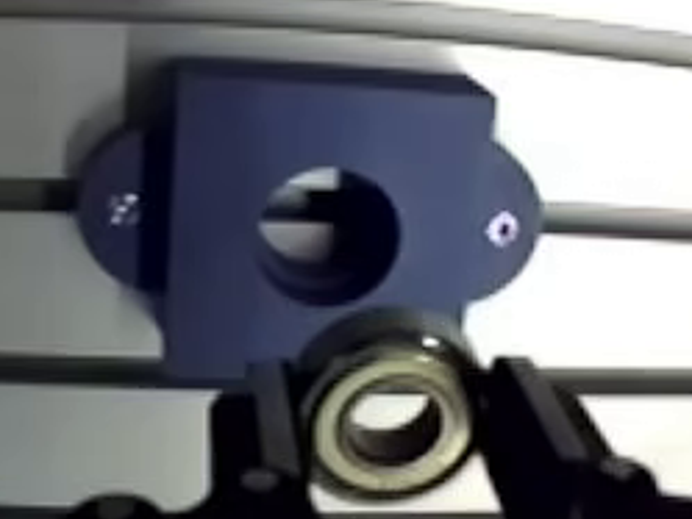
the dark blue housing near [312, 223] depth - 28 centimeters
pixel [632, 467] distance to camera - 14 centimeters
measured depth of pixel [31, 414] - 28 centimeters
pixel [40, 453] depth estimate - 29 centimeters
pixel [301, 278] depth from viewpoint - 27 centimeters
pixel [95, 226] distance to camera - 26 centimeters
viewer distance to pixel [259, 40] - 26 centimeters
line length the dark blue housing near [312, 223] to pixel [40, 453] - 10 centimeters
